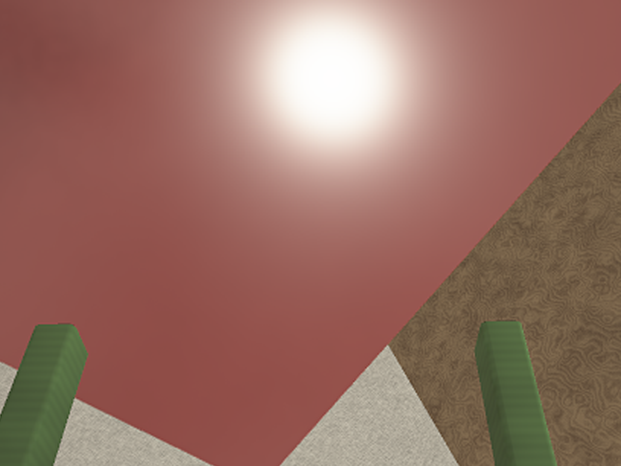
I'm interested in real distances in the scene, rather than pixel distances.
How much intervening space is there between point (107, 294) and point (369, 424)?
1.296 m

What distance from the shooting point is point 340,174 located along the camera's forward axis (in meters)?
0.371

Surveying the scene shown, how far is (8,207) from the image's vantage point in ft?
1.124

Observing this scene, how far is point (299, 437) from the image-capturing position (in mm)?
433

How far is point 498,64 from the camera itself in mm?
366

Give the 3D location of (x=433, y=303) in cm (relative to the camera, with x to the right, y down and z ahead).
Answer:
(19.0, 11.0, 102.8)

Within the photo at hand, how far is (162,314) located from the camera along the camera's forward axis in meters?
0.381

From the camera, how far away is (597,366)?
72.6 centimetres

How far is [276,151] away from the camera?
35.9 centimetres

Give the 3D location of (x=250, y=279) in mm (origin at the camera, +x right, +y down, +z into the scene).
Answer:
(-34, 27, 384)

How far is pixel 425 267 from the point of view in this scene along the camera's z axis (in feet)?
1.327

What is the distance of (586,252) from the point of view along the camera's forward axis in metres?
0.835

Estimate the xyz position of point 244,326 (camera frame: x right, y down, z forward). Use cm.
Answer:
(-3.9, 5.5, 39.4)
